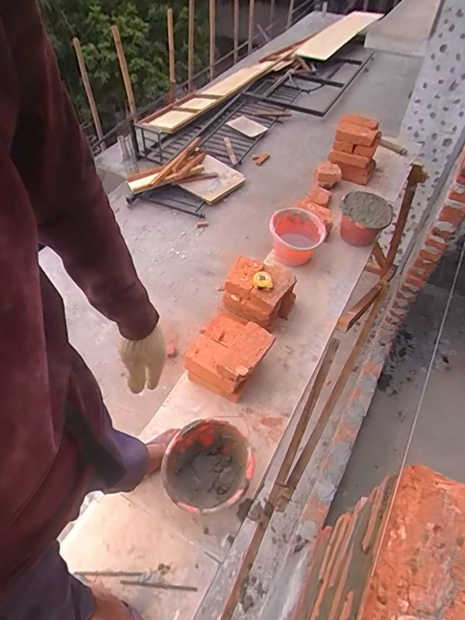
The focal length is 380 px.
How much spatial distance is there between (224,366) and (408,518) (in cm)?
77.5

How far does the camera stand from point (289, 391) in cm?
130.9

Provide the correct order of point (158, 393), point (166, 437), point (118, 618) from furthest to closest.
point (158, 393)
point (166, 437)
point (118, 618)

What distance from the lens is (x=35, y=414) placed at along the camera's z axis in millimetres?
240

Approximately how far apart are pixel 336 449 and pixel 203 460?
1.192 m

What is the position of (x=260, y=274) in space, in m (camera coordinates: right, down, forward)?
(0.098, -0.126, 1.349)

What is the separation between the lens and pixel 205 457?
114.5 centimetres

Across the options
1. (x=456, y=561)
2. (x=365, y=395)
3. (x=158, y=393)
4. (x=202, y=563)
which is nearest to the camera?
(x=456, y=561)

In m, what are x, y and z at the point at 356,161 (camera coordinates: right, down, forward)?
(0.645, -0.772, 1.990)

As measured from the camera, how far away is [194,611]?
0.962m

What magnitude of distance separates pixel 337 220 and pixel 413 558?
5.329 ft

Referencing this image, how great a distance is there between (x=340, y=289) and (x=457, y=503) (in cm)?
125.7

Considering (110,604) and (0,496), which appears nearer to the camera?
(0,496)

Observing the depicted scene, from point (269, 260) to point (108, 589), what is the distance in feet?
4.350

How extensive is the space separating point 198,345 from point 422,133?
2211 mm

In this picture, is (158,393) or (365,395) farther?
(158,393)

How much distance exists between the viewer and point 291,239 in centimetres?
167.3

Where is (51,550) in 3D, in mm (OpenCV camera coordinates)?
(-290, 385, 613)

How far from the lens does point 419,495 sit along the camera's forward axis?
44.8cm

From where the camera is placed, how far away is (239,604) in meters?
1.908

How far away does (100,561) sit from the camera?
1.021m

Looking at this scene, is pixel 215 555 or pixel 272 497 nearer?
pixel 215 555

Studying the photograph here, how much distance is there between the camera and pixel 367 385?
7.641ft
